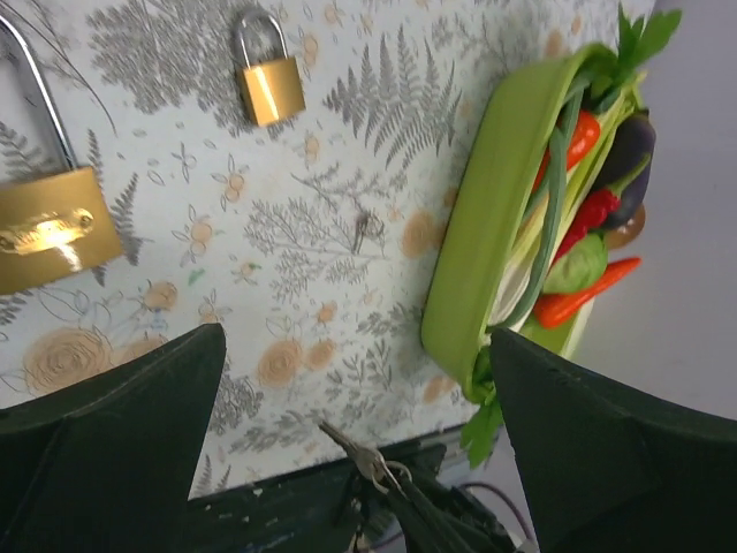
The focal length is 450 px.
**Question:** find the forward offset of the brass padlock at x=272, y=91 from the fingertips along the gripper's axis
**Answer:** Approx. 162 millimetres.

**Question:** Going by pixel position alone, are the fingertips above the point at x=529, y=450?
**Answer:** Yes.

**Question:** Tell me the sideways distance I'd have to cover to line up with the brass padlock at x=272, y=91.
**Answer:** Left: 49 millimetres.

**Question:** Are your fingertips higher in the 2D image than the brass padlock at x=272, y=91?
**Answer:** No.

